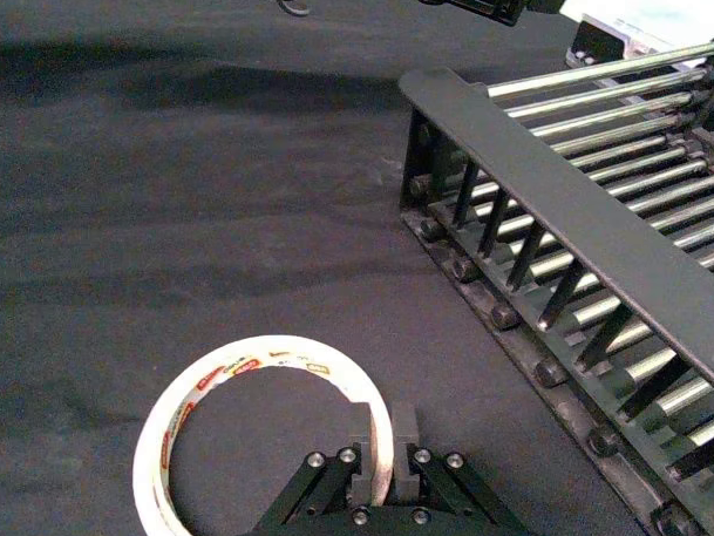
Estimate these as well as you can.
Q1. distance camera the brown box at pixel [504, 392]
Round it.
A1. Can't see any brown box.

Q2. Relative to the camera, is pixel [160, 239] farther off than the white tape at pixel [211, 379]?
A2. Yes.

